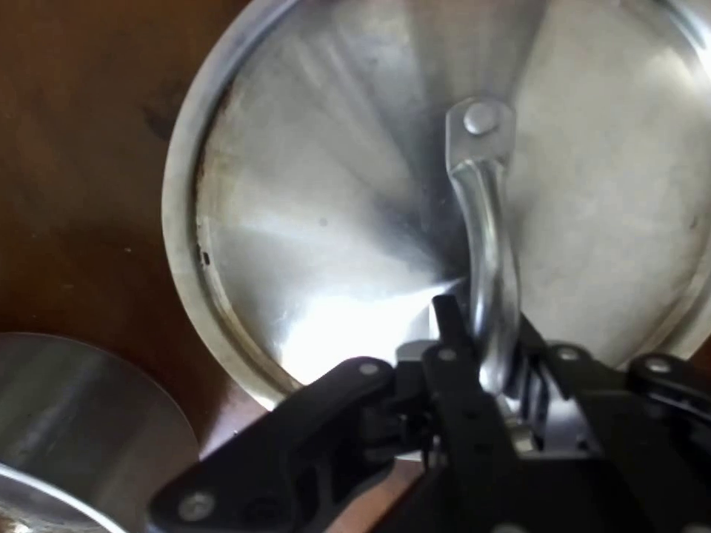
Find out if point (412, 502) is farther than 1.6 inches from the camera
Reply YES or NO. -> YES
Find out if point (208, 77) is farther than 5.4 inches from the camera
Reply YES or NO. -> YES
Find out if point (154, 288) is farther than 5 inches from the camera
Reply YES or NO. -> YES
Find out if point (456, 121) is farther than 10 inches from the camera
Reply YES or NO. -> NO
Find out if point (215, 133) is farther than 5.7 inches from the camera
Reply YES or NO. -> YES
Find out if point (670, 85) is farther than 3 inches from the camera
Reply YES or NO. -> YES
